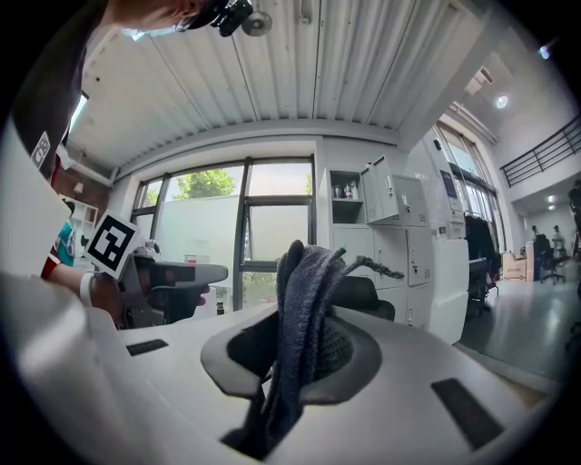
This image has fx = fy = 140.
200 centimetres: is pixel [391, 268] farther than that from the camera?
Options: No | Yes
No
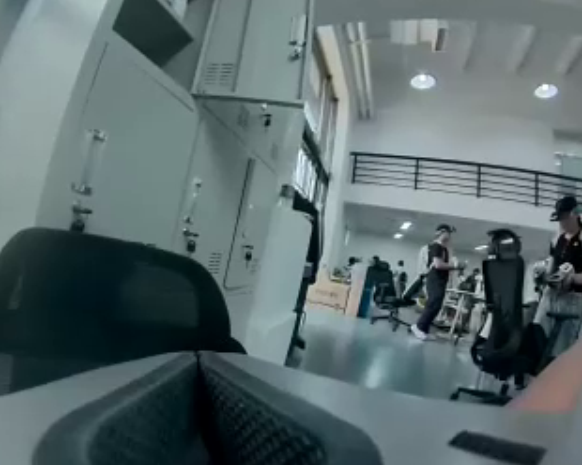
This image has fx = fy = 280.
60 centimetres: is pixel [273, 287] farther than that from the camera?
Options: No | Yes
Yes
